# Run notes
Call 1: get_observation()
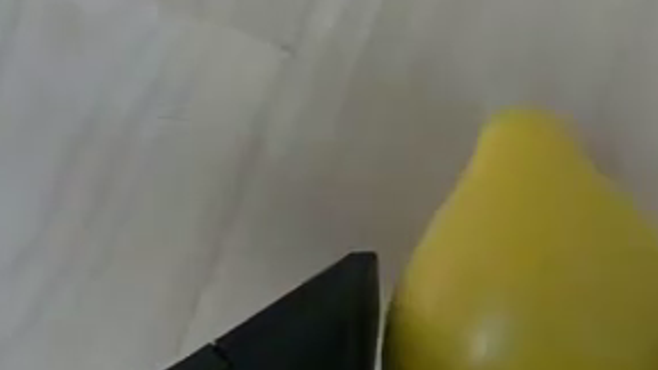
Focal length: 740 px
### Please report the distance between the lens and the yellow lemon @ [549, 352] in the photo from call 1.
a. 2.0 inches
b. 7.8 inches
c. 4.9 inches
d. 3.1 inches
d.

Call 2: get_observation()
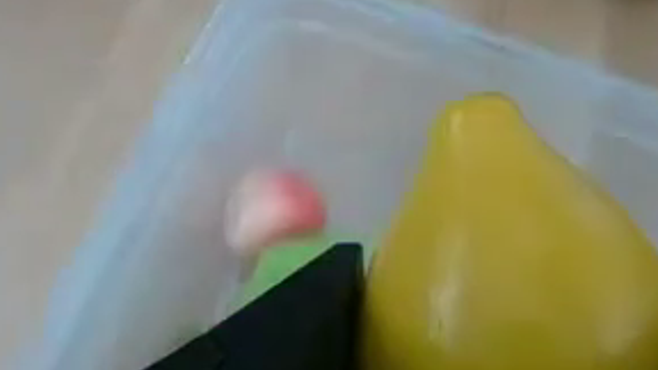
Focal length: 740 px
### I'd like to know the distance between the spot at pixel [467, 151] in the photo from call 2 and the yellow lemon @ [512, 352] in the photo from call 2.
1.1 inches

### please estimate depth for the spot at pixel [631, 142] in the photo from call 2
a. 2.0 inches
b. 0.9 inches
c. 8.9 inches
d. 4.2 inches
c.

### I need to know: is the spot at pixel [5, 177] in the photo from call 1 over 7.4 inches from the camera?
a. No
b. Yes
a.

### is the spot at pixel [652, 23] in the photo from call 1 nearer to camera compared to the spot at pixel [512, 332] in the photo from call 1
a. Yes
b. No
b.

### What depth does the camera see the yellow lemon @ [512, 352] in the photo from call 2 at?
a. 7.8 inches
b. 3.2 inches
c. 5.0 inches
b.

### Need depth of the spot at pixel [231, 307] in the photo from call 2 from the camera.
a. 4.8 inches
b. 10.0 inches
b.

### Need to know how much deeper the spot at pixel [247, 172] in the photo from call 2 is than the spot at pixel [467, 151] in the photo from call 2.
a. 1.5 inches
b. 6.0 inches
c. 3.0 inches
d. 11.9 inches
b.

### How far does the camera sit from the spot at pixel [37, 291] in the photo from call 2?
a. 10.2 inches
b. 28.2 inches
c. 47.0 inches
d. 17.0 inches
a.

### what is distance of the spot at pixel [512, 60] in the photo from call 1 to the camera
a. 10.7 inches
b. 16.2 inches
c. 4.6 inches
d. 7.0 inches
c.

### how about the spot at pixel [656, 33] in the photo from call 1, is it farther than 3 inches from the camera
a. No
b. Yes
b.

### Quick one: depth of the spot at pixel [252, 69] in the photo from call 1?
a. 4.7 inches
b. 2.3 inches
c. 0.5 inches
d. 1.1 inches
a.

